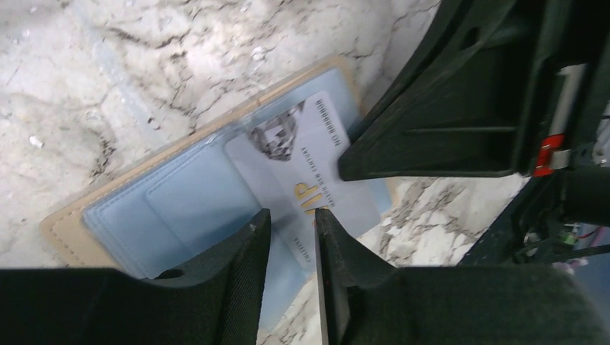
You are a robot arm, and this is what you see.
The horizontal offset in the image from the tool tip to the white VIP credit card is 0.4cm left.
